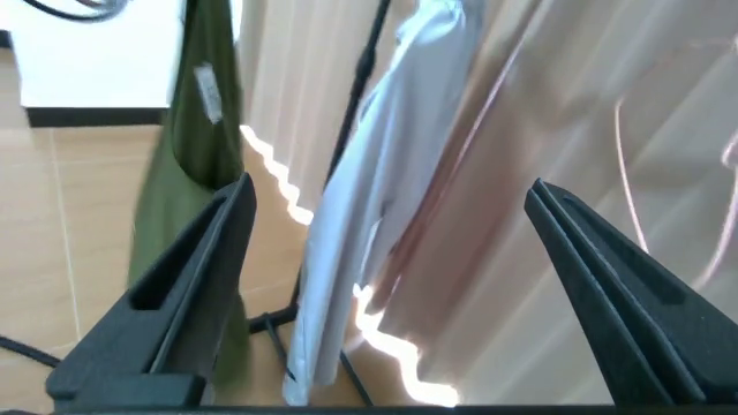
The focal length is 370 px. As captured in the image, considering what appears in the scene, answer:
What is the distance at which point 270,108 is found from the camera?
1309 millimetres

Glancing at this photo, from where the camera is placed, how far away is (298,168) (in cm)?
130.3

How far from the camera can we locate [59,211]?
116.8cm

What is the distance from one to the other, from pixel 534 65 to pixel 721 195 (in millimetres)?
328

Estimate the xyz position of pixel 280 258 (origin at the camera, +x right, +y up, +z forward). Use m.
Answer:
(-0.282, -0.168, 1.229)

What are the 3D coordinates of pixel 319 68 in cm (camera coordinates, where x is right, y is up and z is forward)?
(-13.1, 38.7, 104.2)

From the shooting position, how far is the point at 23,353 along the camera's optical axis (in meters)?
0.829

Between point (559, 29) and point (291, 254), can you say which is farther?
point (291, 254)

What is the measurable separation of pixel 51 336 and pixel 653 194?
1.296 meters

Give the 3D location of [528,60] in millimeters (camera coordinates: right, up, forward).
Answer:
(276, 251, 637)

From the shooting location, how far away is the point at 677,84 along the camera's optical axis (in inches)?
19.92

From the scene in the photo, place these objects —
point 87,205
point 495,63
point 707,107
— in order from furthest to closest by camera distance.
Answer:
point 87,205, point 495,63, point 707,107

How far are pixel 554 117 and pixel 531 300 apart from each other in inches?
14.94

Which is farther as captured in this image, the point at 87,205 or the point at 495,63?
the point at 87,205

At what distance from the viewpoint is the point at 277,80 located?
4.013ft

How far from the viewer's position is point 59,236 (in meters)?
1.103

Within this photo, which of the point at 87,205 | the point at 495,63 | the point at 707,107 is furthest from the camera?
the point at 87,205

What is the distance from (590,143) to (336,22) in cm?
65.6

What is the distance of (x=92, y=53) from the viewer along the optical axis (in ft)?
4.793

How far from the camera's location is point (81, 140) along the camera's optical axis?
1434mm

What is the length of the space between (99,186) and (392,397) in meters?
1.183

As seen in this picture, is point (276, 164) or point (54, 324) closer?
point (54, 324)

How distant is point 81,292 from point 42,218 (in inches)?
13.01
